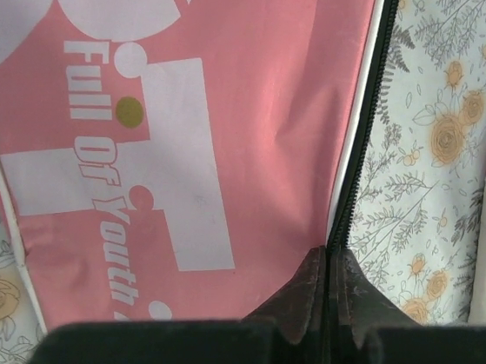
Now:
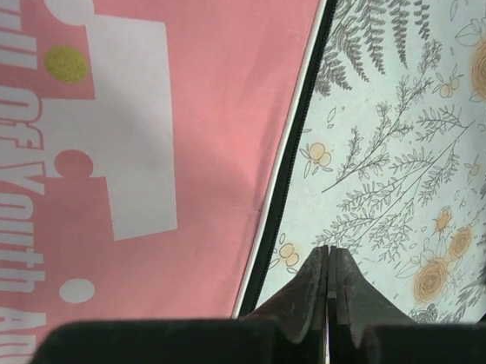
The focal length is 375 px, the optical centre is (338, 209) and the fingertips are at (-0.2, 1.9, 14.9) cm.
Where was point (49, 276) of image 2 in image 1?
[140, 295]
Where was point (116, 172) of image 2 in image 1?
[171, 205]
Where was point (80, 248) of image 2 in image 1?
[154, 270]
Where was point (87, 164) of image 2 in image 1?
[149, 198]
